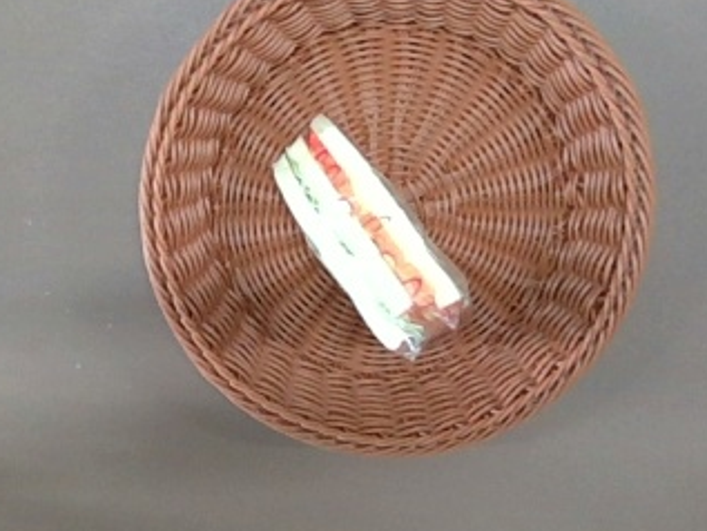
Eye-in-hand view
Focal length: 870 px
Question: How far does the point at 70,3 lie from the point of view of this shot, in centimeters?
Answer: 53.4 centimeters

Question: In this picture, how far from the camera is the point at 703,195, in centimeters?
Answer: 56.0 centimeters

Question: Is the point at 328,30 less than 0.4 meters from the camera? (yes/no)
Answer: no

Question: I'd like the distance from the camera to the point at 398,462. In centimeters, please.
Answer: 58.7 centimeters

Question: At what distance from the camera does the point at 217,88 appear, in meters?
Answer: 0.510 meters

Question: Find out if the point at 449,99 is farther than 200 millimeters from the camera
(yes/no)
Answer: yes

